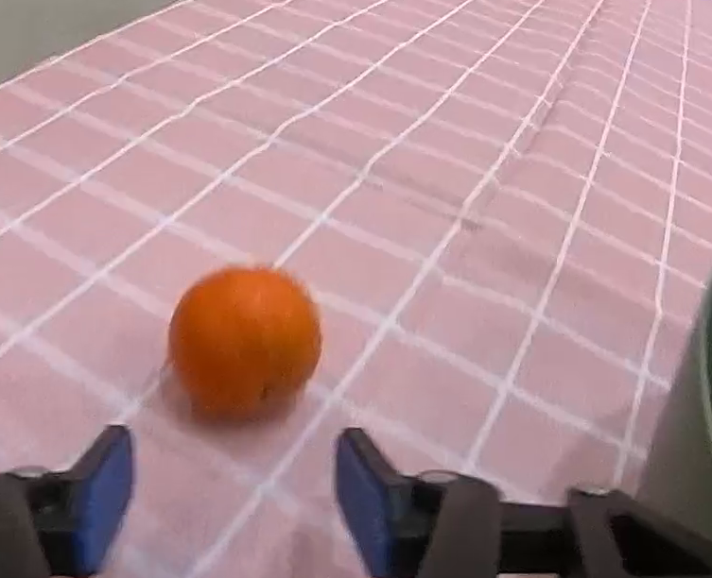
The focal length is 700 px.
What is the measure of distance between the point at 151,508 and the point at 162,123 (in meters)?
0.199

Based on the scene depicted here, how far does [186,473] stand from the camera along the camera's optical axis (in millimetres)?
185

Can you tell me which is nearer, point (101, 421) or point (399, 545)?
point (399, 545)

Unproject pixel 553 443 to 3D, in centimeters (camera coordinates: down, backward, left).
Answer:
(4.9, -21.8, -6.4)

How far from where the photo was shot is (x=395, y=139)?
337 mm

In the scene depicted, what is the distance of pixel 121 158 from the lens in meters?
0.289

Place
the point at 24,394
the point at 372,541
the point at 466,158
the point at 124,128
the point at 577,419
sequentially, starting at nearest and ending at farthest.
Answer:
the point at 372,541 < the point at 24,394 < the point at 577,419 < the point at 124,128 < the point at 466,158

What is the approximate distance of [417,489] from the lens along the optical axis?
10.3cm

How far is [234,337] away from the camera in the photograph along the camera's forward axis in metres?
0.181

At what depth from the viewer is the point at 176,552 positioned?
0.551 feet

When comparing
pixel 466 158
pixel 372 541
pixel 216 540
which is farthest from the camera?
pixel 466 158

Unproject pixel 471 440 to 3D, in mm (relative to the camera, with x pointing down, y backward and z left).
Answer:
(46, -213, -36)

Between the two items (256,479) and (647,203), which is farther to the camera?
(647,203)

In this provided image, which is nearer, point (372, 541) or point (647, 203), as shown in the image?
point (372, 541)

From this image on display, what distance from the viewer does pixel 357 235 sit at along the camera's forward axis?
0.277 m

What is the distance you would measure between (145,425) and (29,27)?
326mm

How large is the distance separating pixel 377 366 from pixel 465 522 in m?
0.142

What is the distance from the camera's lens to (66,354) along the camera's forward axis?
0.679ft

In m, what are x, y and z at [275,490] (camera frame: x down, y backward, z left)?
(0.055, -0.187, 0.021)

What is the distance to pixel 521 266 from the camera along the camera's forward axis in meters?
0.282

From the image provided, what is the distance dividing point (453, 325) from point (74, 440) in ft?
0.438

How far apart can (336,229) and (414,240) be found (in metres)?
0.032

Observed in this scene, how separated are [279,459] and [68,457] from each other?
0.059 meters
